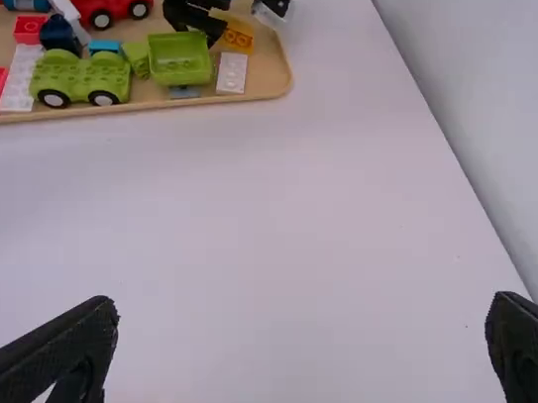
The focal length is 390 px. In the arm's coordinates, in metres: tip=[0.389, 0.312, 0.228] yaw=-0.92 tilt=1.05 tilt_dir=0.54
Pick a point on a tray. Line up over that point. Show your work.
Tray: at (276, 78)
Going straight down, the gripper lands at: (242, 395)
Offset right in the picture: about 0.014 m
Offset up in the picture: about 0.350 m
Picture right, in the arm's axes = (cos(yaw), sin(yaw)) = (cos(-0.92), sin(-0.92)) = (0.606, -0.796)
Picture up, in the arm's axes = (-sin(yaw), cos(yaw)) = (0.796, 0.606)
Move = offset right * picture right + offset up * picture up = 0.014 * (0.606, -0.796) + 0.350 * (0.796, 0.606) = (0.287, 0.201) m
New position = tip + move = (0.389, 0.312) + (0.287, 0.201) = (0.676, 0.513) m
Distance to move = sqrt(0.287^2 + 0.201^2) = 0.350 m
Lined up before the move (within 0.02 m)? 0.350 >= 0.02, so no
